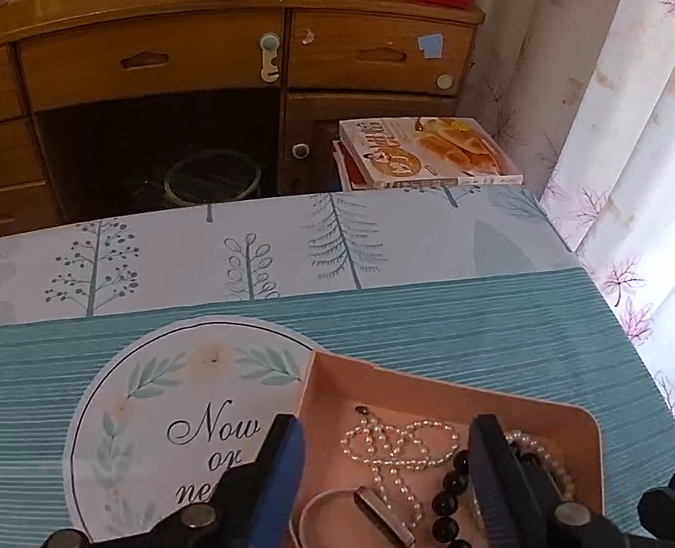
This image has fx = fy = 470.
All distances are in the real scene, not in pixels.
est. distance pixel (516, 210) to pixel (514, 142): 15.8 inches
nearer the camera, pixel (516, 210) or pixel (514, 142): pixel (516, 210)
pixel (529, 384) z distance from camera: 12.0 inches
sensor-to-pixel (385, 503) distance: 9.6 inches
pixel (7, 421) depth value: 9.9 inches
depth order pixel (527, 383) vs pixel (577, 138) - farther: pixel (577, 138)
